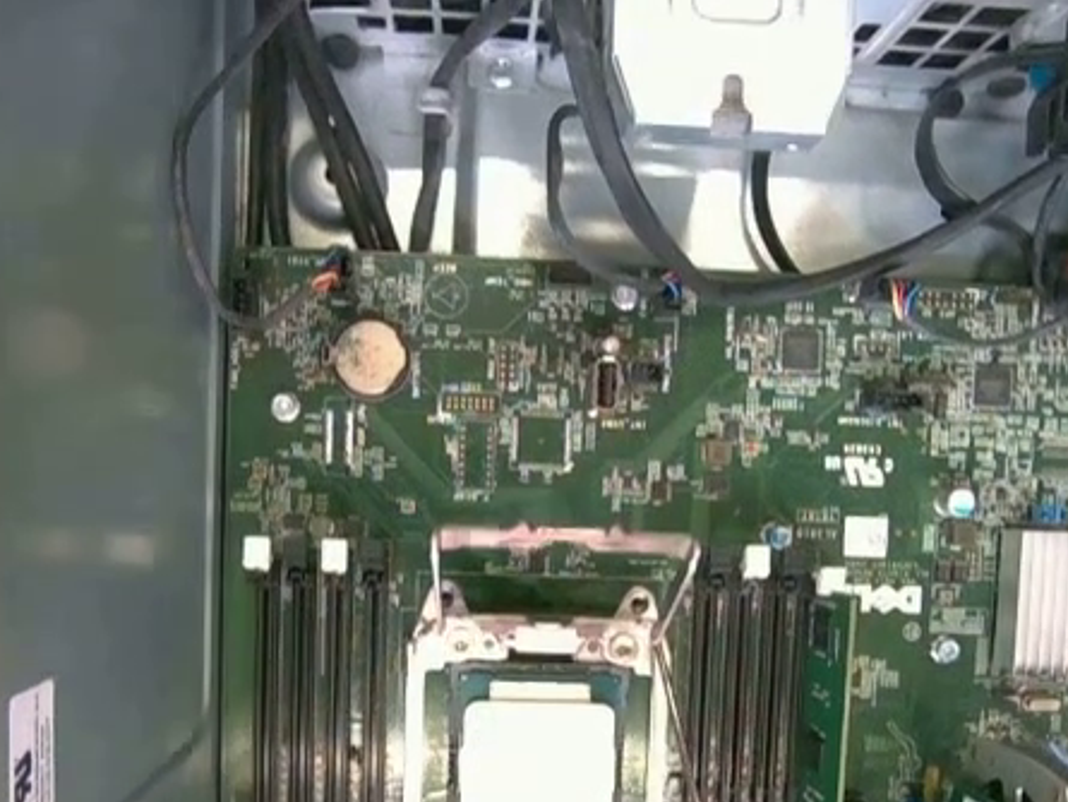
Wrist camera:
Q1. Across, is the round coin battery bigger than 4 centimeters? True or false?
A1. false

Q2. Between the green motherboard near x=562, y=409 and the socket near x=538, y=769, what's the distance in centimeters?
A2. 10.3 centimeters

